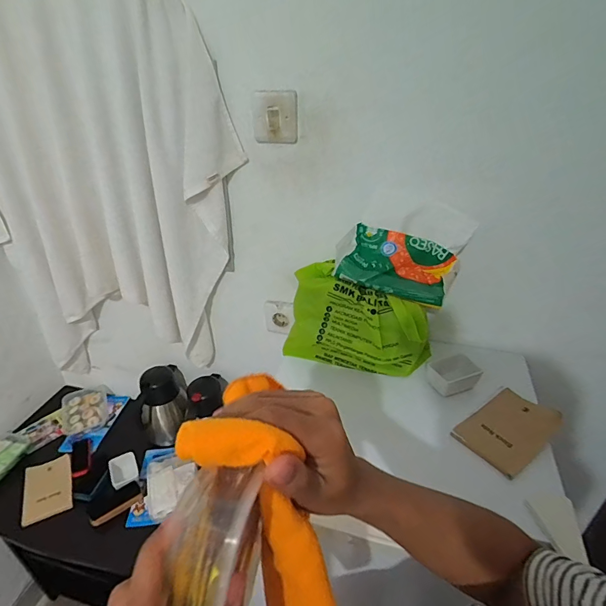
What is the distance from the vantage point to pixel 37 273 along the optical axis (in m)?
0.954

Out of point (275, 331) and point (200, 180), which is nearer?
point (200, 180)

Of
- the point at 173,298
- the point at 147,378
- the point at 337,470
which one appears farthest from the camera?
the point at 147,378

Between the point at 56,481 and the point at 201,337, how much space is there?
1.646 ft

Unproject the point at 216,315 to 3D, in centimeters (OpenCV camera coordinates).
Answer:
(-21.1, 3.0, 96.0)

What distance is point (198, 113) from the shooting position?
692mm

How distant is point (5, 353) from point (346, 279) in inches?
38.67

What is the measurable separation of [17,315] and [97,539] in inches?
24.44

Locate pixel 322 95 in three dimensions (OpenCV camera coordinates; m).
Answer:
(0.032, -0.338, 0.643)

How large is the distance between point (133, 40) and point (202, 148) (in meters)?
0.196

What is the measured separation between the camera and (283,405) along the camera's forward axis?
25.7 centimetres

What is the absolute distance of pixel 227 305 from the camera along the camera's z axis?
3.071ft

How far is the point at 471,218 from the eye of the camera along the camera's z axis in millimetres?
624

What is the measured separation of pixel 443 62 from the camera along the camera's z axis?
1.519 feet

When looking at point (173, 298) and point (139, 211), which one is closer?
point (139, 211)

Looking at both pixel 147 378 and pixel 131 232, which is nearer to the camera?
pixel 131 232

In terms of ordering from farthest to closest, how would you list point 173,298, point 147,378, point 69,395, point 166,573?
1. point 69,395
2. point 147,378
3. point 173,298
4. point 166,573

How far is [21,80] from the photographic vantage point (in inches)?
29.57

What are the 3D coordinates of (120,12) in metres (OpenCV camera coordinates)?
(-0.301, -0.478, 0.649)

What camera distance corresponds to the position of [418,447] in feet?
2.054

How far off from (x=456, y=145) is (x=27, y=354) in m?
1.210

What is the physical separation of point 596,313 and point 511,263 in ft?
0.554

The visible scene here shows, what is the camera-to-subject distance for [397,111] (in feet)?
1.904
